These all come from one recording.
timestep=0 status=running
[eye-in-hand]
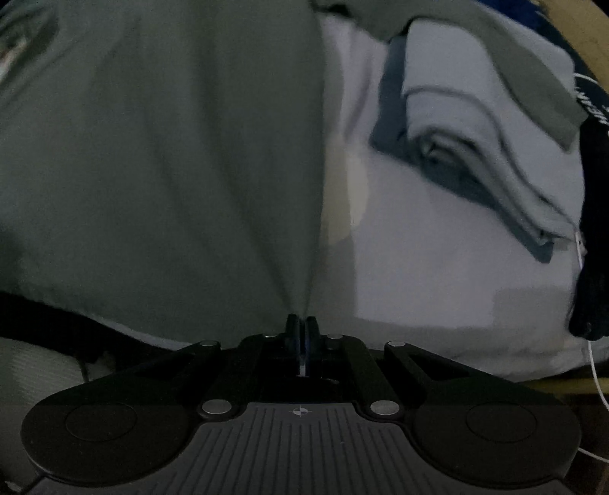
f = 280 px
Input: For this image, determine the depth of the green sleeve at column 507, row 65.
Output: The camera is 0.205 metres from the green sleeve at column 507, row 65.
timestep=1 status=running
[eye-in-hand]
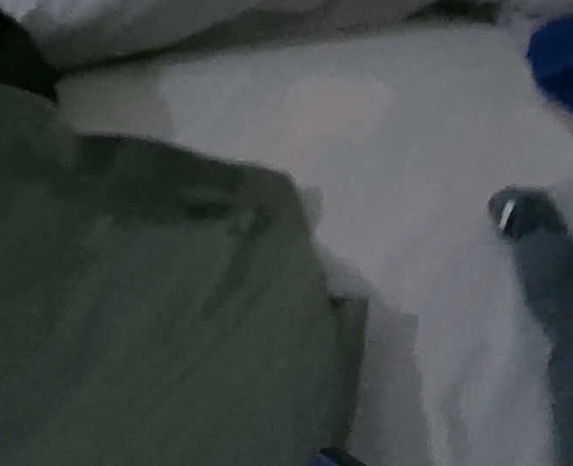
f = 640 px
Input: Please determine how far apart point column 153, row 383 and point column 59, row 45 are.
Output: roughly 0.431 metres
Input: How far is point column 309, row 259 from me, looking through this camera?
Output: Somewhere near 0.333 metres.
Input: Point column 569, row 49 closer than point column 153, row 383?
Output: No
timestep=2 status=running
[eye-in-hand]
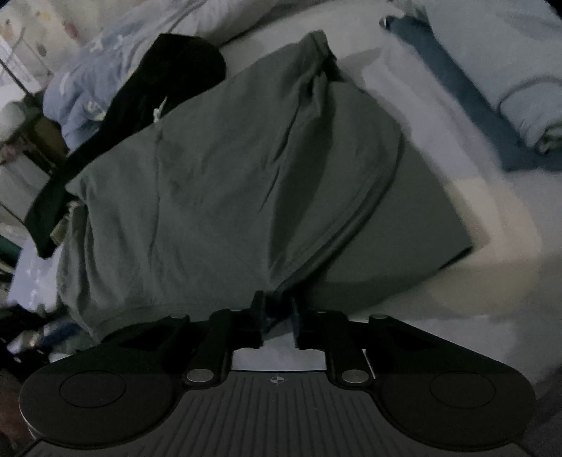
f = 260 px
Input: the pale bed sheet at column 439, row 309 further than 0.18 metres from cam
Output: No
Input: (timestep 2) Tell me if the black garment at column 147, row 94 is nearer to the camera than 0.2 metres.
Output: No
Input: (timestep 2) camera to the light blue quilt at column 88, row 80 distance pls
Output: 0.581 metres.
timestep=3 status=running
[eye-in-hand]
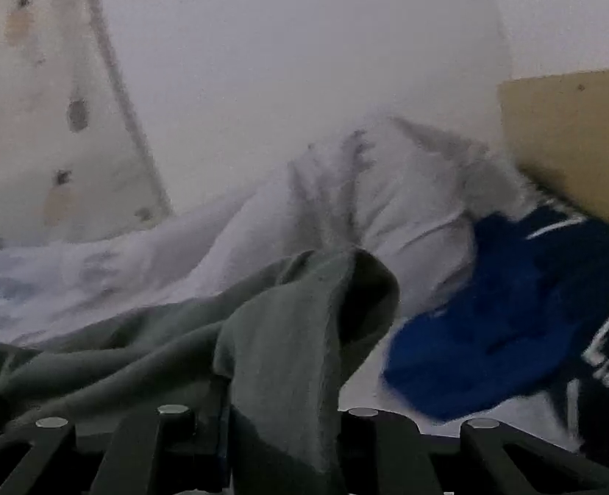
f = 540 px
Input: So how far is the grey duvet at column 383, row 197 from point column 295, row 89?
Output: It's about 0.581 metres.
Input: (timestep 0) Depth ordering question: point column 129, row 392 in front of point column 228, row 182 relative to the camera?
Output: Yes
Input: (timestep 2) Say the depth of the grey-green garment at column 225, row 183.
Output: Approximately 0.187 metres.
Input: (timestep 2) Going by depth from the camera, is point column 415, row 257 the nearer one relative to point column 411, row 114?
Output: Yes
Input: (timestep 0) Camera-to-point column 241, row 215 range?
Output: I'd estimate 0.172 metres.
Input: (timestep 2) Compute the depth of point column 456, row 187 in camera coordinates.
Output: Roughly 0.157 metres from the viewpoint.
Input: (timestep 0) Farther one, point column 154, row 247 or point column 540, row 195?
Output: Looks like point column 540, row 195.
